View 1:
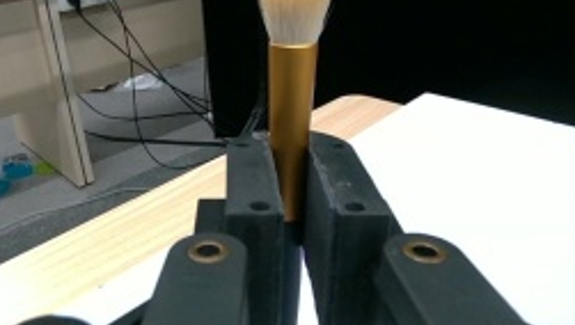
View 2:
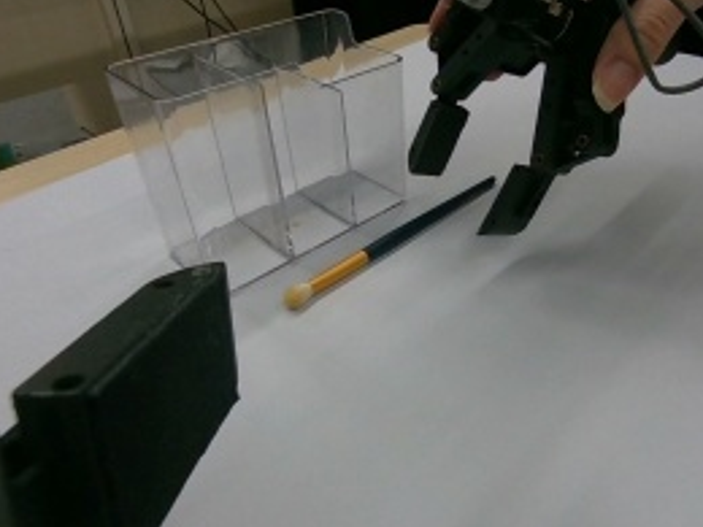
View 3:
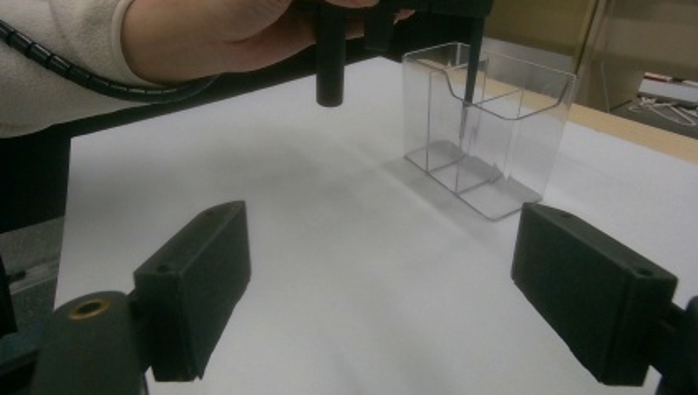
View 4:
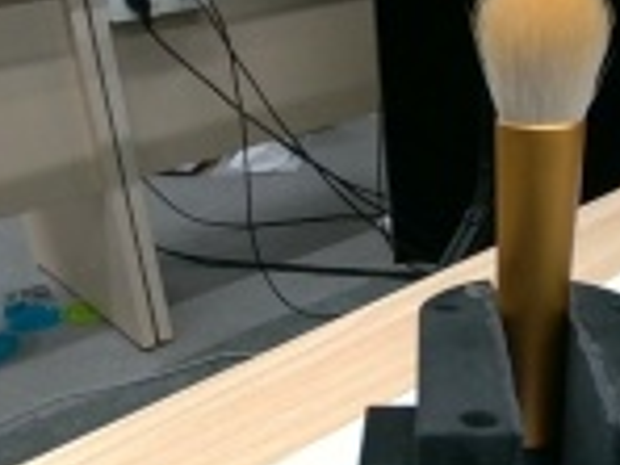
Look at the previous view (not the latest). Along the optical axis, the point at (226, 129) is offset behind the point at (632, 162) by 12.4 cm.
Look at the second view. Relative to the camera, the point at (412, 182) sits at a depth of 37.1 cm.
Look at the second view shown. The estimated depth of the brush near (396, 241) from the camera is 31.4 cm.
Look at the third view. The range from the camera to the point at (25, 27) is 24.0 cm.
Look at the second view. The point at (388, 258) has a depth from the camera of 30.9 cm.
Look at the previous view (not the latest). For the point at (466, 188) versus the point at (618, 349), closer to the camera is the point at (618, 349).
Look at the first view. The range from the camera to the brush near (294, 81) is 9.5 cm.
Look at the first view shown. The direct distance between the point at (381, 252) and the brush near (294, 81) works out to 3.7 cm.
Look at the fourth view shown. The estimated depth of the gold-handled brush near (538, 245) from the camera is 9.6 cm.
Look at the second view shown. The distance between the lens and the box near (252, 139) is 26.3 cm.
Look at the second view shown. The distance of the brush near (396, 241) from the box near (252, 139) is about 9.4 cm.
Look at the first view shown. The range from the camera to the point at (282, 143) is 10.1 cm.
